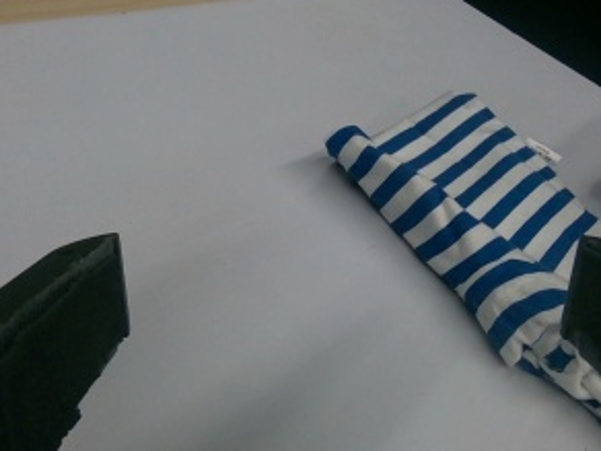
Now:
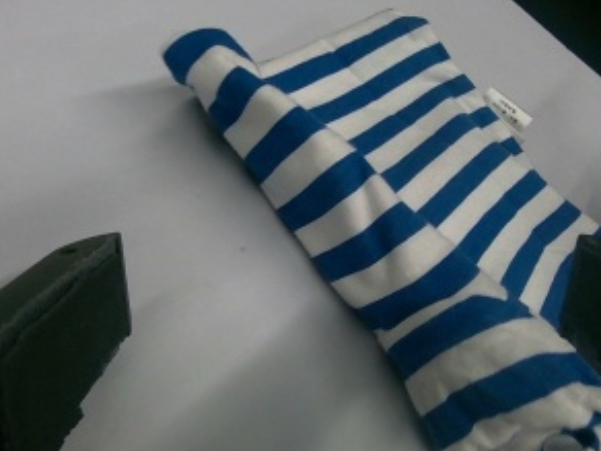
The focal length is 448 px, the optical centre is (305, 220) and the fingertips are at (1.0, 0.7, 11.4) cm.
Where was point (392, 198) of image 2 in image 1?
[459, 209]
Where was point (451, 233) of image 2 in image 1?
[504, 233]
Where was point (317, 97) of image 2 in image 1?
[409, 155]
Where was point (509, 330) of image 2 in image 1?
[534, 277]
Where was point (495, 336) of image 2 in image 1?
[524, 279]
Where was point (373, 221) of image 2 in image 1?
[449, 222]
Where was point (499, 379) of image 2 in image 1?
[528, 300]
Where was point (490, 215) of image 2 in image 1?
[530, 222]
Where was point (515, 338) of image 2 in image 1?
[537, 281]
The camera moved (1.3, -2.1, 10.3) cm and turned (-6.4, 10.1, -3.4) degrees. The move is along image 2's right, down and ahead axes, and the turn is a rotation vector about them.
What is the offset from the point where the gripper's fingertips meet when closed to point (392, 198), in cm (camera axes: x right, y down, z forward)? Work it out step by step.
Same point in image 1: (459, 209)
Lens distortion: small
With the camera's turn undone = (459, 209) rotated by (6.4, -10.1, 3.4) degrees = (378, 167)
Parallax in y = 167 - 198 = -31 px
Pixels from centre = 167 - 220 = -53 px
Depth = (focal length * move down - pixels from centre * move ahead) / parallax = (448 * (-2.1) - (-53) * 10.3) / (-31) = (-940.8 - (-545.9)) / (-31) = -394.9 / (-31) = 12.7 cm
Right of the camera = (x - centre x) * depth / focal length = (392 - 305) * 12.7 / 448 = 2.5 cm
Down from the camera = (y - centre y) * depth / focal length = (198 - 220) * 12.7 / 448 = -0.6 cm
From the fingertips = (right, down, depth) - fingertips = (2.5, -0.6, 12.7) - (1.0, 0.7, 11.4) = (1.5, -1.3, 1.3) cm
Between the fingers? no
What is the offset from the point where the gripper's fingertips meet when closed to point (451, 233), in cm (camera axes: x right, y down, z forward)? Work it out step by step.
Same point in image 1: (504, 233)
Lens distortion: small
With the camera's turn undone = (504, 233) rotated by (6.4, -10.1, 3.4) degrees = (416, 192)
Parallax in y = 192 - 233 = -41 px
Pixels from centre = 192 - 220 = -28 px
Depth = (focal length * move down - pixels from centre * move ahead) / parallax = (448 * (-2.1) - (-28) * 10.3) / (-41) = (-940.8 - (-288.4)) / (-41) = -652.4 / (-41) = 15.9 cm
Right of the camera = (x - centre x) * depth / focal length = (451 - 305) * 15.9 / 448 = 5.2 cm
Down from the camera = (y - centre y) * depth / focal length = (233 - 220) * 15.9 / 448 = 0.5 cm
From the fingertips = (right, down, depth) - fingertips = (5.2, 0.5, 15.9) - (1.0, 0.7, 11.4) = (4.2, -0.2, 4.5) cm
Between the fingers? no
